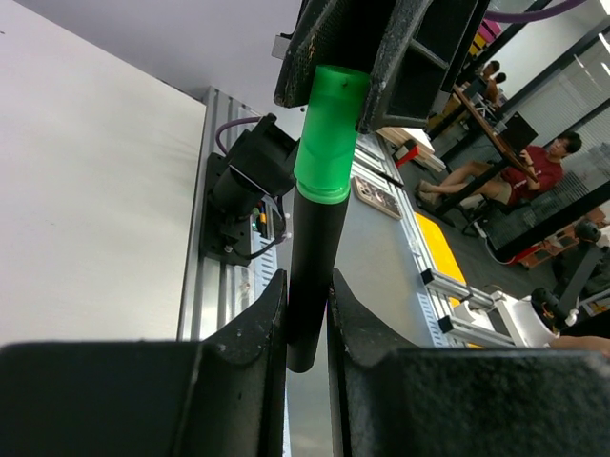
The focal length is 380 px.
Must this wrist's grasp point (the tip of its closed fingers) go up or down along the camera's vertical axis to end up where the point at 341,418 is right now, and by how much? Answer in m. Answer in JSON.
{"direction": "down", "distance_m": 0.017}

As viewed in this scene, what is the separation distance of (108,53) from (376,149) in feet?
2.400

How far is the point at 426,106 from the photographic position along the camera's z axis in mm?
141

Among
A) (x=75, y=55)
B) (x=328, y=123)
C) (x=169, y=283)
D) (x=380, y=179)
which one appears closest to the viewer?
(x=328, y=123)

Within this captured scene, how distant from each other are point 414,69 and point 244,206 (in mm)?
395

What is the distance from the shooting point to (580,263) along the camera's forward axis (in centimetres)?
87.4

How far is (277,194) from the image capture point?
469 millimetres

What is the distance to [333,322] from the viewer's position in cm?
9.9

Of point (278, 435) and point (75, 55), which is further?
point (75, 55)

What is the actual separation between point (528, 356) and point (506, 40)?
5773mm

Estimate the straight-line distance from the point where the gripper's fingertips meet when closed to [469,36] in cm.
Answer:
11.9

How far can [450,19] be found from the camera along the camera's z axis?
0.133m

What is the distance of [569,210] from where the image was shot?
4034 millimetres

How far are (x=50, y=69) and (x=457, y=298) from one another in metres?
0.857

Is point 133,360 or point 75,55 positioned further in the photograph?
point 75,55

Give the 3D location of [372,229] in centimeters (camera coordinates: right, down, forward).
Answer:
(13.0, -0.1, 79.3)

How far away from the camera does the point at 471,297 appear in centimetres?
86.7

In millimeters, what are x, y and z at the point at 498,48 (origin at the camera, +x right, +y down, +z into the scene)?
(2392, -2319, 4690)

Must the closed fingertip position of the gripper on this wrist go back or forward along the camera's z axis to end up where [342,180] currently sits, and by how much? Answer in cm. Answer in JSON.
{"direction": "back", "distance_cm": 4.9}

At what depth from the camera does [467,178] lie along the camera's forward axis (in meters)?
3.942

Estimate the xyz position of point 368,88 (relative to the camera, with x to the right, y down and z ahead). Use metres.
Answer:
(0.013, -0.033, 0.086)

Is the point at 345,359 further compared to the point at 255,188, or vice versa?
the point at 255,188

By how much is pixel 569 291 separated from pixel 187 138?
2.934ft

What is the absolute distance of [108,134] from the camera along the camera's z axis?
19.05 inches

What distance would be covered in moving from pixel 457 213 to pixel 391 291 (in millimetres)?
3997

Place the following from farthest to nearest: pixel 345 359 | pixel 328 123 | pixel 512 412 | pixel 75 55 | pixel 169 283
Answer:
1. pixel 75 55
2. pixel 169 283
3. pixel 328 123
4. pixel 345 359
5. pixel 512 412

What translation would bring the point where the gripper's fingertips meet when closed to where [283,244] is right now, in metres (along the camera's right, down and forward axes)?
(-0.040, 0.003, 0.426)
